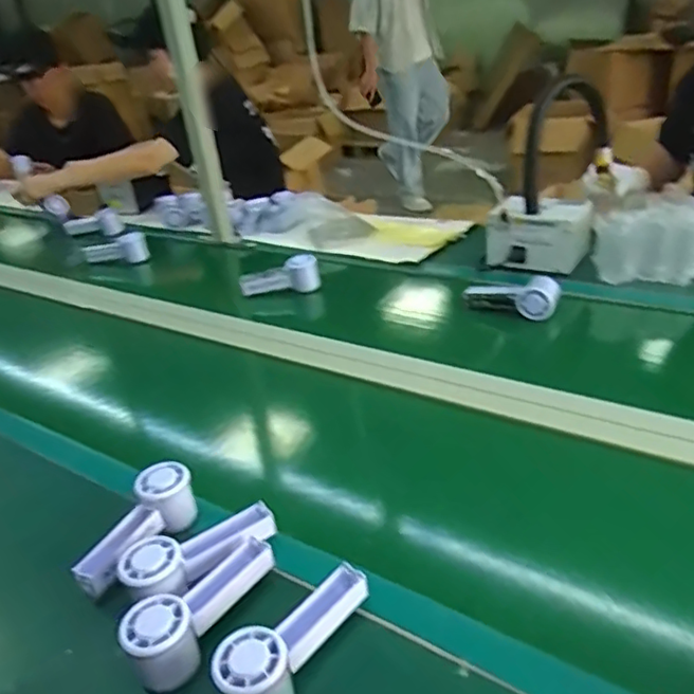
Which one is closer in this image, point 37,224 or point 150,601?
point 150,601

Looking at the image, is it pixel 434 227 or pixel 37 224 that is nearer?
pixel 434 227

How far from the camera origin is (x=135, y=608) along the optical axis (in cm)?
56.0

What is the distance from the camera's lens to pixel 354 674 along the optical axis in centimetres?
66.5

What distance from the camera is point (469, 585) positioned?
1.399m

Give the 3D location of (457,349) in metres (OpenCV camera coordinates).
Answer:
(0.241, 0.006, 1.405)

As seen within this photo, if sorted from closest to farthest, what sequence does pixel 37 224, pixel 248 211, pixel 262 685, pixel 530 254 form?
pixel 262 685 < pixel 530 254 < pixel 248 211 < pixel 37 224

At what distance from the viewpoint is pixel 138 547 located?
0.631 metres

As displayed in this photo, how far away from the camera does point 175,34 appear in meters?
1.465

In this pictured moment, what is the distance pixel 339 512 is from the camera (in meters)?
1.513

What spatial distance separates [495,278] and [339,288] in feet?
1.170

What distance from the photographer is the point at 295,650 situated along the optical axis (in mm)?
537

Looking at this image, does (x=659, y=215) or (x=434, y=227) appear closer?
(x=659, y=215)

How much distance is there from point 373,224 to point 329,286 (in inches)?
9.66

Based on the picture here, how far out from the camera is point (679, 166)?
157.9cm

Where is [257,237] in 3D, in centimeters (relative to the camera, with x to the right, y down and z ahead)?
(-23.2, -28.4, 166.9)

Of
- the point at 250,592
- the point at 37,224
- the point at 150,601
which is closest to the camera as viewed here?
the point at 150,601

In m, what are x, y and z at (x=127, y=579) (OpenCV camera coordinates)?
(-0.204, 0.216, 0.599)

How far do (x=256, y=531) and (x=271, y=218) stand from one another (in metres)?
1.151

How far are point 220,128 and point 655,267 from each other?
4.514ft

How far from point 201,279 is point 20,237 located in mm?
896

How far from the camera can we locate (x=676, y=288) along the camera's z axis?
3.751 ft

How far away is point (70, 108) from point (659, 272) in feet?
7.673
